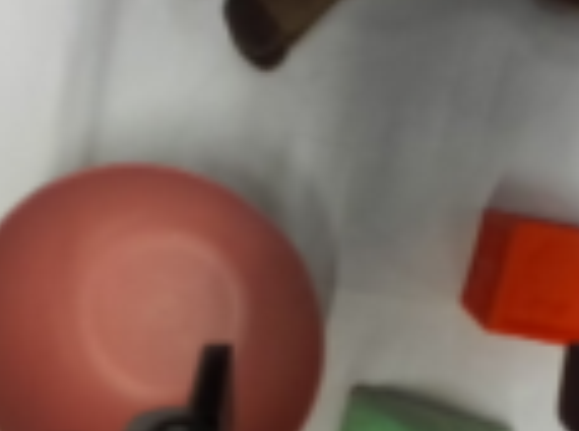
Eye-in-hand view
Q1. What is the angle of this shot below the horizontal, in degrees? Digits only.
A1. 84

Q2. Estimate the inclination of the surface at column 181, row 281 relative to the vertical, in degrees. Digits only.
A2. 84

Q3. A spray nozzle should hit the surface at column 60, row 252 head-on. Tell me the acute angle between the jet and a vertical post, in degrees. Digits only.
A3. 51

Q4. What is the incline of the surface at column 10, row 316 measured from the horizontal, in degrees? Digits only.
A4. 57

